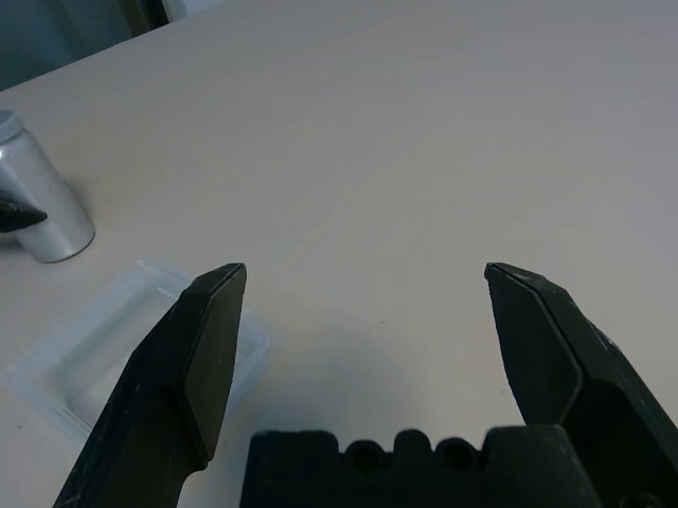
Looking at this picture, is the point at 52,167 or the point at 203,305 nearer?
the point at 203,305

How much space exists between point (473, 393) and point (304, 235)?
0.171m

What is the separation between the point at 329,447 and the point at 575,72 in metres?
0.536

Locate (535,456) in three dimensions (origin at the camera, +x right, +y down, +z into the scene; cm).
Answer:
(2.9, 2.9, 5.9)

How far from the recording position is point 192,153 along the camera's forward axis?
453 millimetres

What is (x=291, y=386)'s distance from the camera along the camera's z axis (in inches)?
9.27

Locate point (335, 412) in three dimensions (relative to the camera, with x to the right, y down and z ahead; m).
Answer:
(0.002, 0.084, 0.221)

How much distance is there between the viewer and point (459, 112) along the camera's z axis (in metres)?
0.433

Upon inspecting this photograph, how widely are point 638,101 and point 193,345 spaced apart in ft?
1.588

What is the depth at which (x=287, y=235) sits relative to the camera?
332 mm

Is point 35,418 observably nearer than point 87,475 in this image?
No

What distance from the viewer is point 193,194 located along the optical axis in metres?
0.395

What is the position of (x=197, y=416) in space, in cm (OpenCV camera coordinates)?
(-2.7, 3.3, 8.3)

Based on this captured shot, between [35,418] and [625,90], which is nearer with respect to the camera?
[35,418]

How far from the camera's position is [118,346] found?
0.902 feet

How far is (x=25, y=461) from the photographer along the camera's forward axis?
0.225 metres

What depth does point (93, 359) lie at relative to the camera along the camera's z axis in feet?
0.885

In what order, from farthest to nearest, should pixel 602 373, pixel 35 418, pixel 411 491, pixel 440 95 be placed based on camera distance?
pixel 440 95 → pixel 35 418 → pixel 602 373 → pixel 411 491

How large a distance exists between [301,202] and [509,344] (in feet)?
0.885

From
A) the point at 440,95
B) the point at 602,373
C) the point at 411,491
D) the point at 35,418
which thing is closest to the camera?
the point at 411,491

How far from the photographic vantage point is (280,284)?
11.60 inches

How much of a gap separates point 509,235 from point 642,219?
0.304 feet

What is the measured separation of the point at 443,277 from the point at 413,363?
6.8 centimetres
